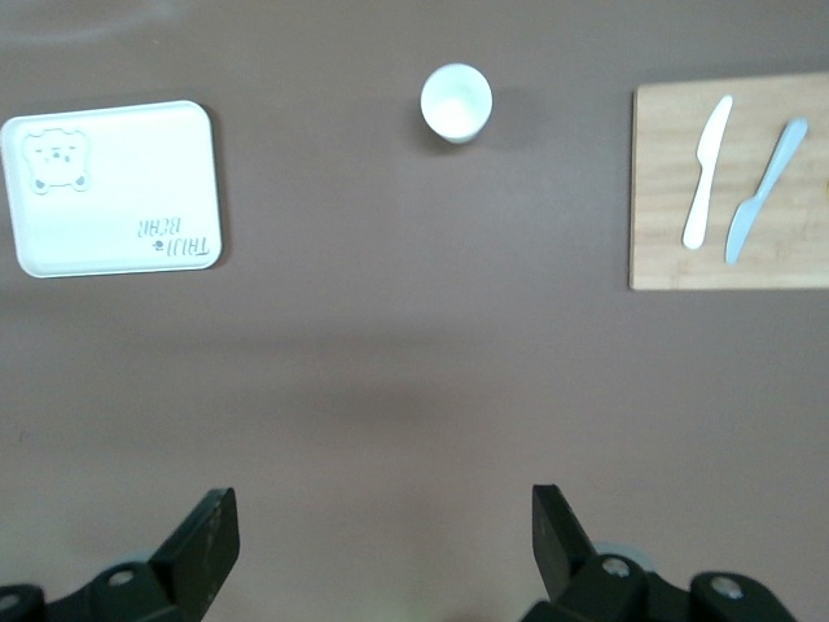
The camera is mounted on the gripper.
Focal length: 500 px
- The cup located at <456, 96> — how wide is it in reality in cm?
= 7.7
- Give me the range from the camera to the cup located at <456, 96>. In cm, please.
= 56.2
